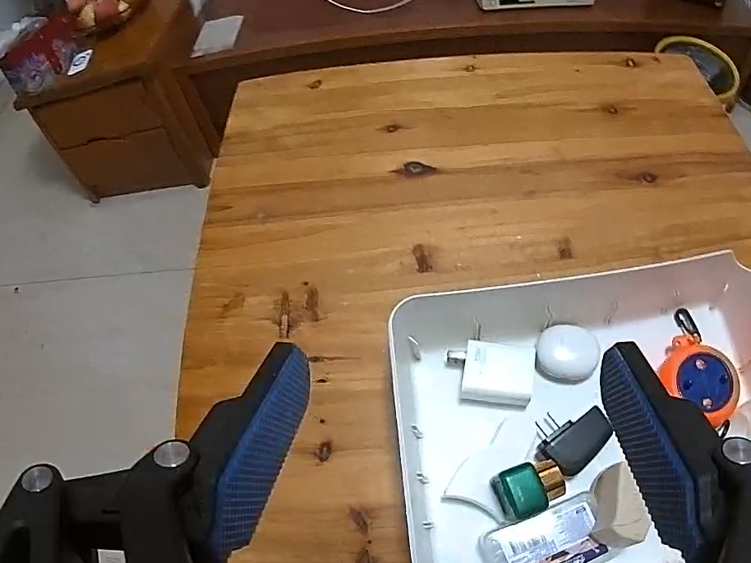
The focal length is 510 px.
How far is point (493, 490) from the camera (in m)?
0.333
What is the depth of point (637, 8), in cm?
128.4
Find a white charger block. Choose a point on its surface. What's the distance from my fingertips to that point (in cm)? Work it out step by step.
Where the fingertips would meet: at (450, 351), depth ≈ 13.1 cm
White charger block: at (496, 373), depth ≈ 38.0 cm
Forward = object depth − fingertip depth = 38.0 − 13.1 = 24.9 cm
Right of the fingertips ≈ 3.6 cm
Down from the fingertips ≈ 8.4 cm
Straight-line distance = √(forward² + right² + down²) = √(24.9² + 3.6² + 8.4²) = 26.5 cm
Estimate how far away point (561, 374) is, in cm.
39.3
